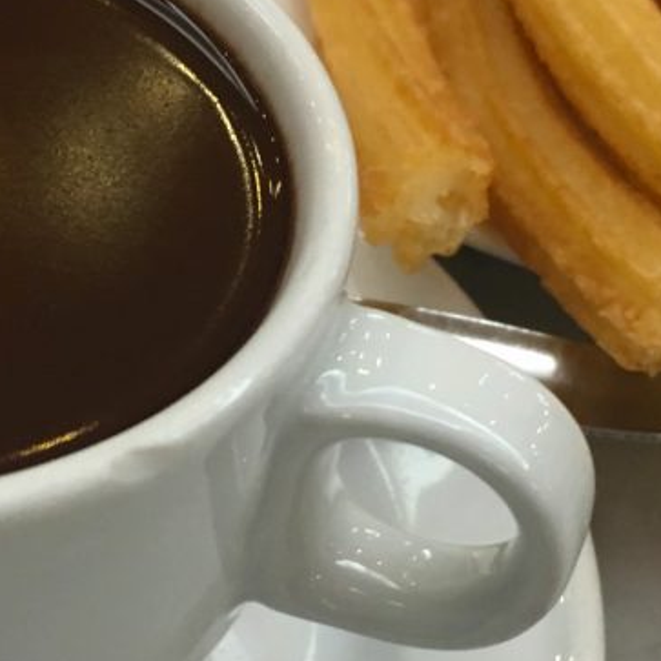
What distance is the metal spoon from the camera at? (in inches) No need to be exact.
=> 11
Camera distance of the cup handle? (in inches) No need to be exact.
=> 9
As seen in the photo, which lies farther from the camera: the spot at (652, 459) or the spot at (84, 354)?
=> spot at (652, 459)
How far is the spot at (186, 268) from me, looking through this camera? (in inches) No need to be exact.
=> 8
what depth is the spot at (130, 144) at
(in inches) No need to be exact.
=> 9
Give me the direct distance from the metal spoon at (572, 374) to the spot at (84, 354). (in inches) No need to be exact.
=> 4
